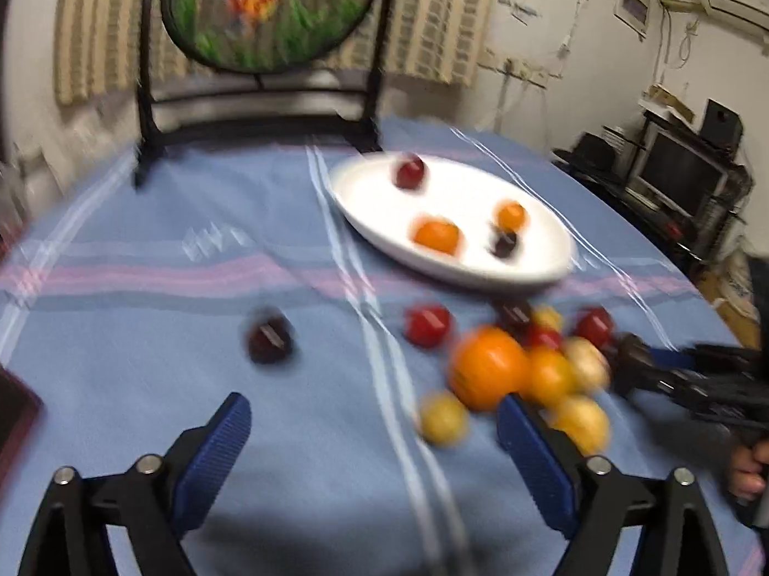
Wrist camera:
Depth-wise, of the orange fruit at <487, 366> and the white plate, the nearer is the orange fruit.
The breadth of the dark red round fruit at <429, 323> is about 3 cm.
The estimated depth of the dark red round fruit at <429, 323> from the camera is 21 cm.
